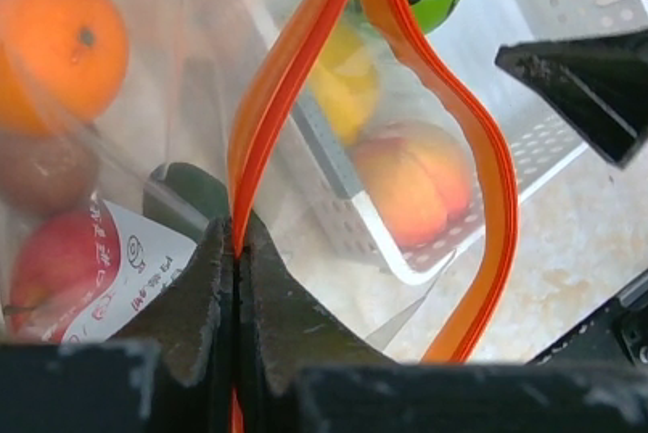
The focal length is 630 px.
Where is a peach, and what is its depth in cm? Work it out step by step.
Pixel: (415, 173)
Opposite edges: (392, 127), (446, 227)
Span in pixels = √((446 - 392)² + (227 - 127)²) = 114 px
True span ≈ 6.7 cm
Depth = focal length × true span / span in pixels = 630 × 6.7 / 114 = 37.0 cm
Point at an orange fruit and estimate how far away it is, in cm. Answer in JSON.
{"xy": [37, 42], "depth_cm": 25.6}
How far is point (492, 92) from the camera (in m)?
0.49
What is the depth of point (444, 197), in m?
0.37
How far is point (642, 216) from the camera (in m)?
0.54
